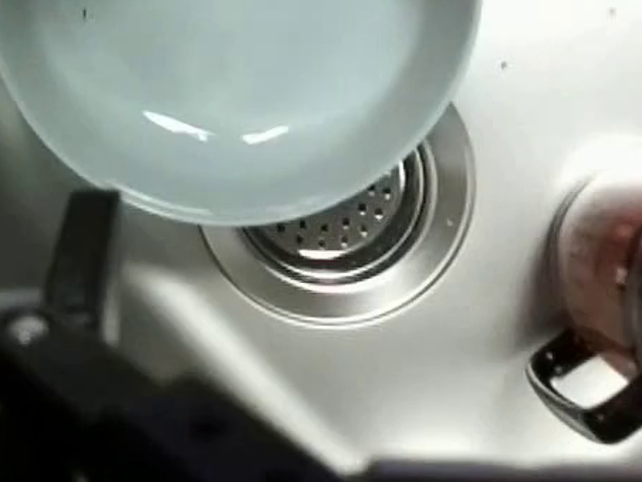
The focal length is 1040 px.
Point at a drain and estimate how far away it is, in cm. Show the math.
Location: (335, 265)
Opposite edges: (246, 294), (471, 186)
Span in pixels = √((471 − 246)² + (294 − 186)²) = 250 px
Actual span ≈ 10.6 cm
Depth = focal length × actual span / span in pixels = 1040 × 10.6 / 250 = 44.1 cm
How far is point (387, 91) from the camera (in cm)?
41.8
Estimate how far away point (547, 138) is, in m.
0.438
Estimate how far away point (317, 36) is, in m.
0.435
